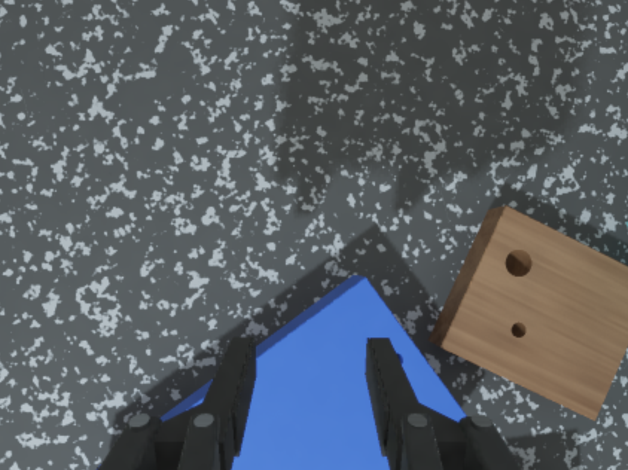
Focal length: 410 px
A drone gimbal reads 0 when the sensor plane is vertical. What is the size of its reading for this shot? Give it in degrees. 85
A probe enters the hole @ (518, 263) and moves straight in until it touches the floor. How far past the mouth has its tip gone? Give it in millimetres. 17
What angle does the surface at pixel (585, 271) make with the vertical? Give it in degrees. 90
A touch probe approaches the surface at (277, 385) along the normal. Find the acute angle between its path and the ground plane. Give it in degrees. 90
